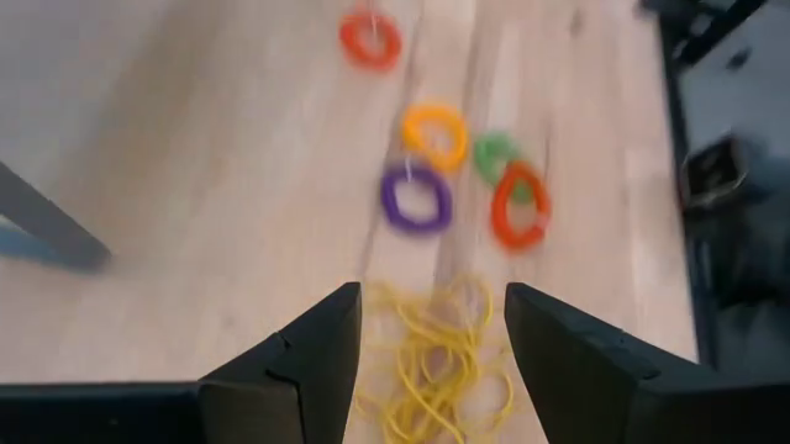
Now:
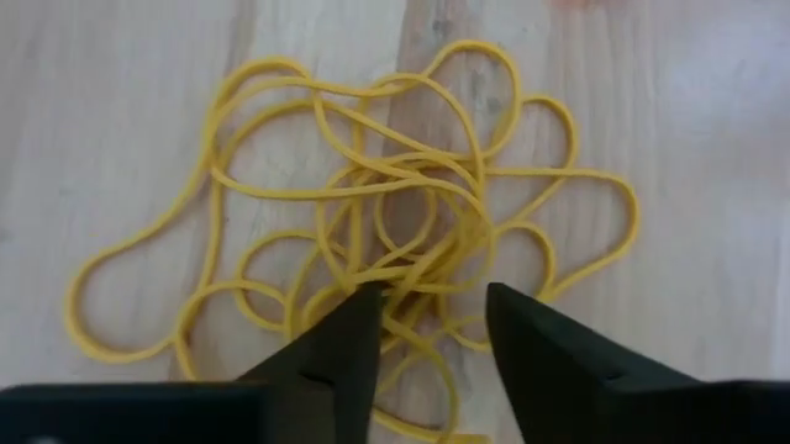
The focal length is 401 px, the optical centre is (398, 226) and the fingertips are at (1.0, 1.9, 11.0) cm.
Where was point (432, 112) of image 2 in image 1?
[450, 310]
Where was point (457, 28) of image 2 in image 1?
[462, 268]
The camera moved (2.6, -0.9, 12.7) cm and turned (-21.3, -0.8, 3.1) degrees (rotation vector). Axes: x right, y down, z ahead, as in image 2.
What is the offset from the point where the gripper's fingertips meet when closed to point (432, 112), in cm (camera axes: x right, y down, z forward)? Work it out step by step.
Same point in image 1: (450, 310)
Lens distortion: small
Without the rotation = (450, 310) rotated by (21.3, 0.8, -3.1) degrees = (456, 156)
Parallax in y = 156 - 112 = 44 px
Pixels from centre = 156 - 226 = -70 px
Depth = (focal length · move down - pixels from centre · move ahead) / parallax = (401 · (-0.9) - (-70) · 12.7) / 44 = (-360.9 - (-889)) / 44 = 528.1 / 44 = 12.0 cm
Right of the camera = (x - centre x) · depth / focal length = (432 - 398) · 12.0 / 401 = 1.0 cm
Down from the camera = (y - centre y) · depth / focal length = (112 - 226) · 12.0 / 401 = -3.4 cm
Offset = (right, down, depth) - fingertips = (1.0, -3.4, 12.0) - (1.0, 1.9, 11.0) = (0.0, -5.3, 1.0) cm
Would closing now pinch that exact spot? no
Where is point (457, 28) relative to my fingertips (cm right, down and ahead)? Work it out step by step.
Same point in image 1: (462, 268)
Lens distortion: small
Without the rotation = (462, 268) rotated by (21.3, 0.8, -3.1) degrees = (468, 112)
Parallax in y = 112 - 28 = 84 px
Pixels from centre = 112 - 226 = -114 px
Depth = (focal length · move down - pixels from centre · move ahead) / parallax = (401 · (-0.9) - (-114) · 12.7) / 84 = (-360.9 - (-1447.8)) / 84 = 1086.9 / 84 = 12.9 cm
Right of the camera = (x - centre x) · depth / focal length = (457 - 398) · 12.9 / 401 = 1.9 cm
Down from the camera = (y - centre y) · depth / focal length = (28 - 226) · 12.9 / 401 = -6.4 cm
Offset = (right, down, depth) - fingertips = (1.9, -6.4, 12.9) - (1.0, 1.9, 11.0) = (0.9, -8.3, 1.9) cm
Would closing now pinch that exact spot? no
